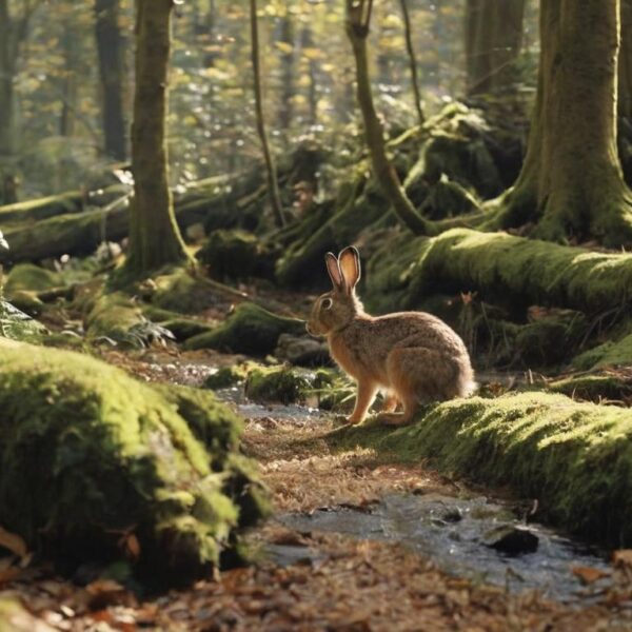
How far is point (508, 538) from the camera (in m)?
5.645
